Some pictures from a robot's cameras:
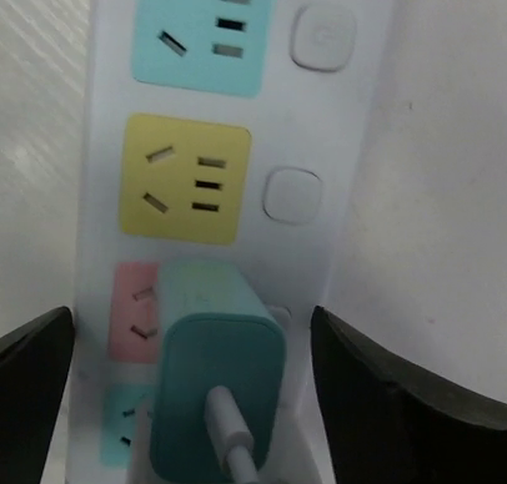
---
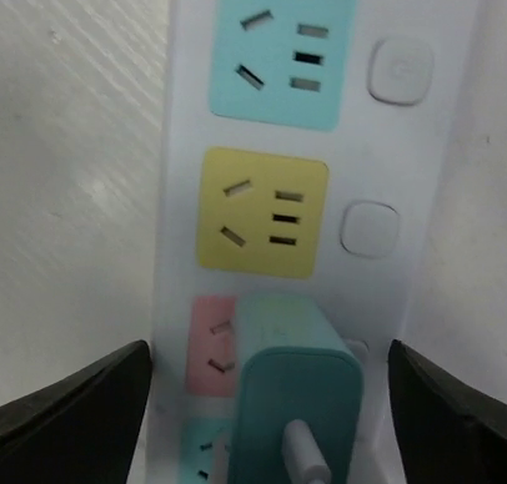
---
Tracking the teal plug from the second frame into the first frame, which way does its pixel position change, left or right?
left
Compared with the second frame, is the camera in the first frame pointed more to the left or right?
right
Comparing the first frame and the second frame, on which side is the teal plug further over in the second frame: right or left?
right
